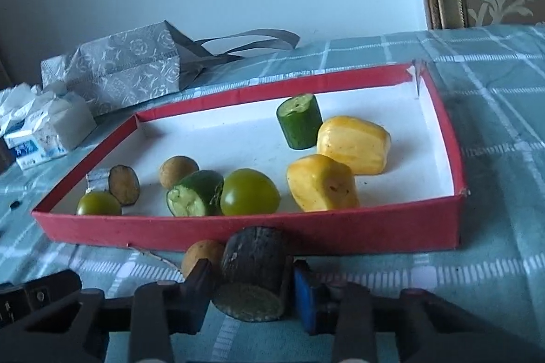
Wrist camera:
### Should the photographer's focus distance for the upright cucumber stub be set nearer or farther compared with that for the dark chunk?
farther

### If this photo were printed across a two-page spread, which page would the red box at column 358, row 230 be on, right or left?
right

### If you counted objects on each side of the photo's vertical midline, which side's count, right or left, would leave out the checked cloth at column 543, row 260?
left

